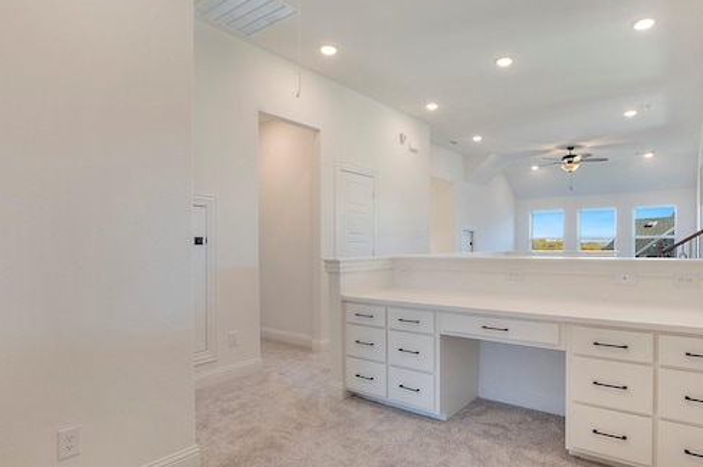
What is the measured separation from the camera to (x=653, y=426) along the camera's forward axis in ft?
5.88

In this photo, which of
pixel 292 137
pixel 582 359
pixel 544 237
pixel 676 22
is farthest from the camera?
pixel 544 237

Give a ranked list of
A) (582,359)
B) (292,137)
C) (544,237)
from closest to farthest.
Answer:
(582,359) → (292,137) → (544,237)

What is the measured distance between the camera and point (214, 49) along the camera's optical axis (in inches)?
147

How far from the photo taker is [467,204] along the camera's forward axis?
907 cm

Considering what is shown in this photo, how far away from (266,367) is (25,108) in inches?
114

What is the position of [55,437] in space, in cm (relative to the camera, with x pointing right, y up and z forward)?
(-117, -81, 177)

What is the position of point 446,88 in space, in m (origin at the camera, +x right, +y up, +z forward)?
(1.16, 1.75, 4.98)

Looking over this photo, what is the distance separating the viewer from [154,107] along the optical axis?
211cm

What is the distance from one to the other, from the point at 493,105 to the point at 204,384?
4785 mm

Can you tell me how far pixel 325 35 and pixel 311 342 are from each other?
312 centimetres

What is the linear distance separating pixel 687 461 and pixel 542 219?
35.4 feet

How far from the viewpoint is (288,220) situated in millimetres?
5087

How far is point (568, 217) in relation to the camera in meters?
11.2

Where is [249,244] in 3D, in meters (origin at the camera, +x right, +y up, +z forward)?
(-0.92, -0.11, 3.98)

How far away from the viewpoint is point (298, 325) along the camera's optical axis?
4892 mm

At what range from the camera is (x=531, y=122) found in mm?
6336

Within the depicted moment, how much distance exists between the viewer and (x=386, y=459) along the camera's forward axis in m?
2.17

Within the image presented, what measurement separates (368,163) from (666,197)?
895 cm

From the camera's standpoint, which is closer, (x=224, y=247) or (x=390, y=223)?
(x=224, y=247)

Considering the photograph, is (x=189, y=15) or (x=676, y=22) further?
(x=676, y=22)

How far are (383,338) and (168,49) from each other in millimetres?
2075

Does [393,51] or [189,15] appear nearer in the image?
[189,15]
